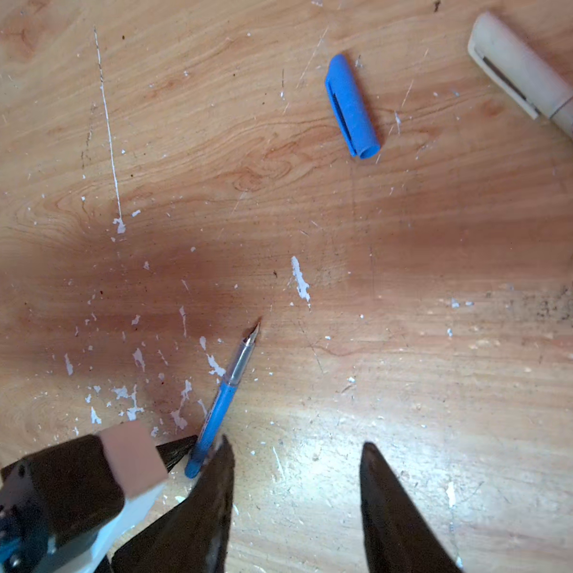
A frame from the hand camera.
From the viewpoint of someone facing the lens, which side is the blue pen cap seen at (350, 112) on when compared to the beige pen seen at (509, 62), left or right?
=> right
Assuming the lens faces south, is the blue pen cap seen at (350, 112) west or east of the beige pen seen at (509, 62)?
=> east
